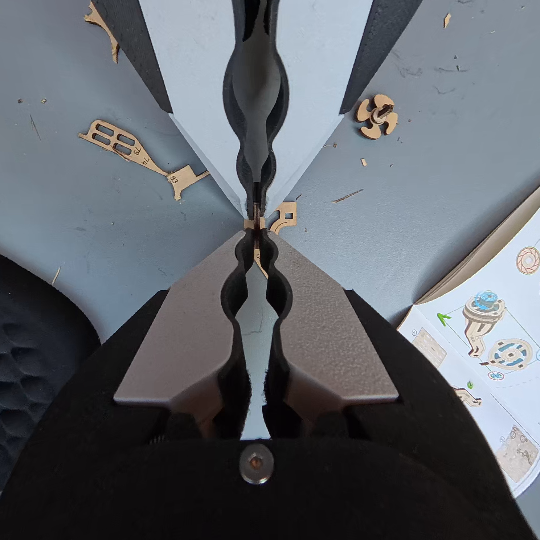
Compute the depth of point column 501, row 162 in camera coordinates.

It's about 168 millimeters away.

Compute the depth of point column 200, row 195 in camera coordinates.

It's about 157 millimeters away.

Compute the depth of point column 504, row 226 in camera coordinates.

It's about 172 millimeters away.

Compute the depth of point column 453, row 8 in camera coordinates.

It's about 151 millimeters away.

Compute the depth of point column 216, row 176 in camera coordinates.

It's about 123 millimeters away.

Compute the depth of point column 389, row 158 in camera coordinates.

It's about 162 millimeters away.

